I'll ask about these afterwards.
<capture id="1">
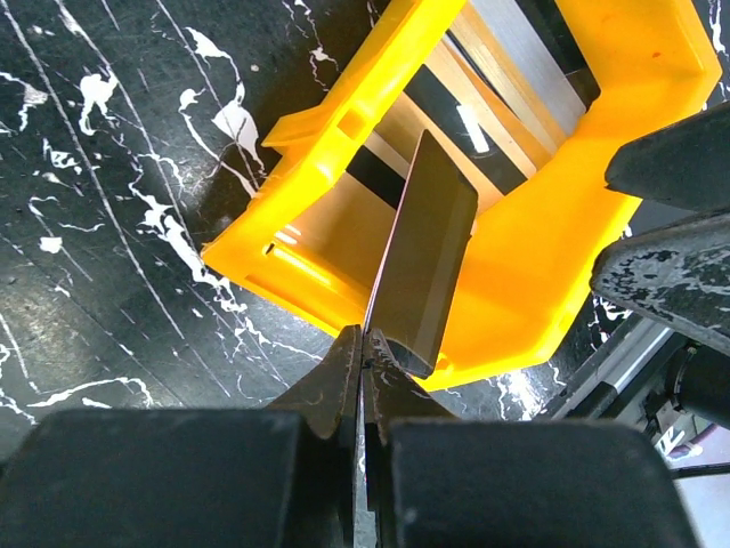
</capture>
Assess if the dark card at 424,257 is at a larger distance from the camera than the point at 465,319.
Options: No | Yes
No

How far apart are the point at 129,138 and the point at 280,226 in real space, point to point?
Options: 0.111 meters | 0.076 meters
0.076 meters

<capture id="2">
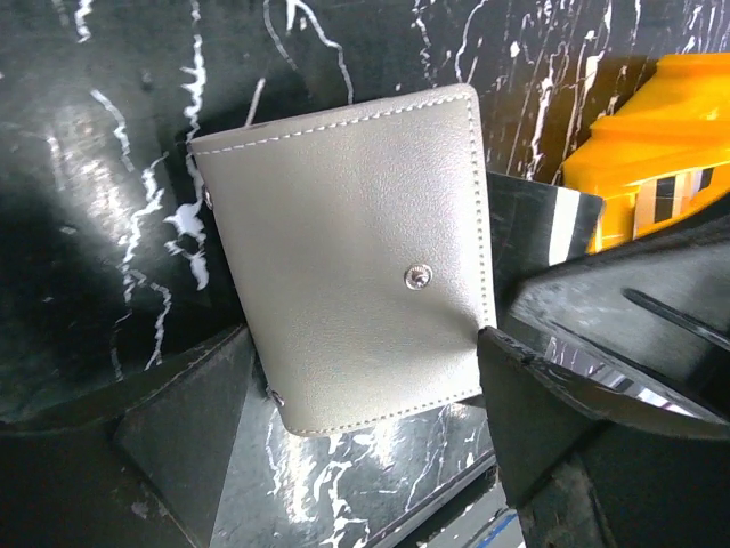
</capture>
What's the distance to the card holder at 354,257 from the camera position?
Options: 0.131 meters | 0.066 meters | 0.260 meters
0.131 meters

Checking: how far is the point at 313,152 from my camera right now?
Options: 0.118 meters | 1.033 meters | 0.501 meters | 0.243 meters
0.118 meters

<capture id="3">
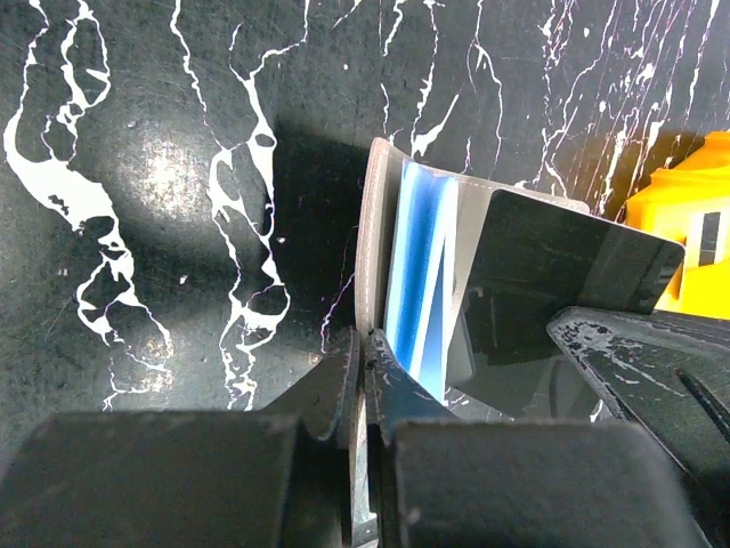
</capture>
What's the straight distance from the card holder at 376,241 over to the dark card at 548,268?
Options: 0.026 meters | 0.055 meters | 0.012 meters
0.055 meters

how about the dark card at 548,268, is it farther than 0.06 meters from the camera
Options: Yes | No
Yes

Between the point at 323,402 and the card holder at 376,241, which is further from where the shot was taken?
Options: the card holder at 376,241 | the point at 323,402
the card holder at 376,241

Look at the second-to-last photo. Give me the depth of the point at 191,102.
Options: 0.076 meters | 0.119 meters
0.119 meters

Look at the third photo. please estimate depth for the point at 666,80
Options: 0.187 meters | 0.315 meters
0.315 meters

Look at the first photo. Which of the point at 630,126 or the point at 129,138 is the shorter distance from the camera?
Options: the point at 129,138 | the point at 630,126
the point at 129,138

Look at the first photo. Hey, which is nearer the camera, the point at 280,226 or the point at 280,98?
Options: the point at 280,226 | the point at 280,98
the point at 280,226

